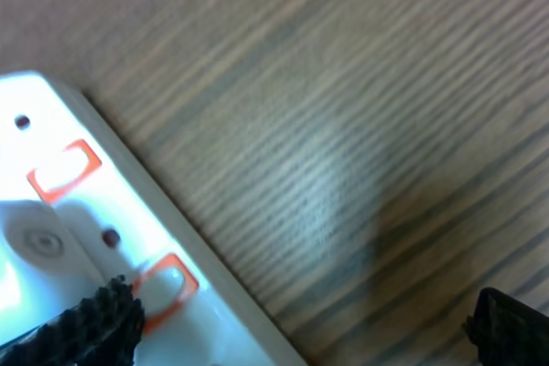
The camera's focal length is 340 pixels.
lateral move to align with the red-rimmed switch located at <165, 286> ... Left 46 mm.
the socket located at <44, 234> offset left or right of the fingertips ... Left 71 mm.
forward reach from the jaw tips to the red-rimmed switch located at <165, 286> ... 10 mm.
the socket located at <44, 234> above/below tool axis (wrist cam) ... Up 21 mm.
